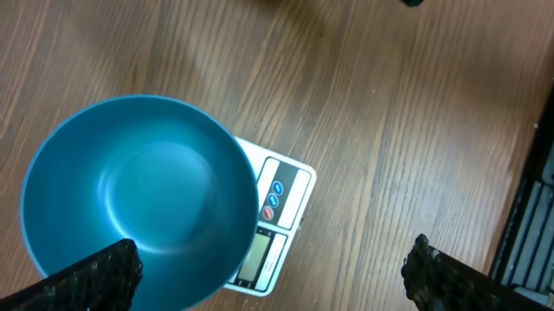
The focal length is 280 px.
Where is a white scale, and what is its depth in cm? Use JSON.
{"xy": [281, 203], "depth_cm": 30.6}
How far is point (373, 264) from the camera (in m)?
0.34
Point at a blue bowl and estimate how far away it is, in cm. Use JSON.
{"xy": [139, 190], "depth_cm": 26.5}
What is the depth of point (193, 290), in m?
0.23
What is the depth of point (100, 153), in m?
0.24
